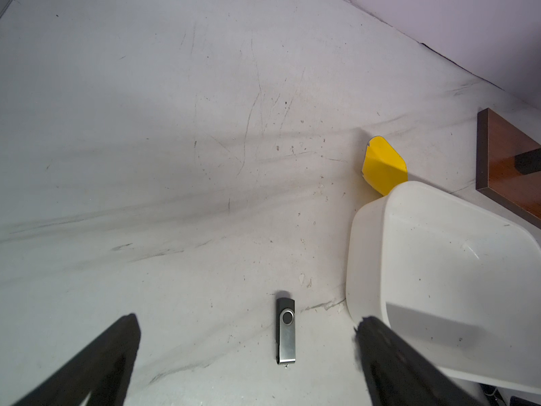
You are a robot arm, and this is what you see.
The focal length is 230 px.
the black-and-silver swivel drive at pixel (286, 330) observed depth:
22.8 centimeters.
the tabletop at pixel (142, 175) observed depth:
21.5 centimeters.
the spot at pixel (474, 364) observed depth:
31.0 centimeters.
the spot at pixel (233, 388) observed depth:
20.7 centimeters.
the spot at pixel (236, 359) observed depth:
21.3 centimeters.
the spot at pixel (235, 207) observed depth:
24.3 centimeters.
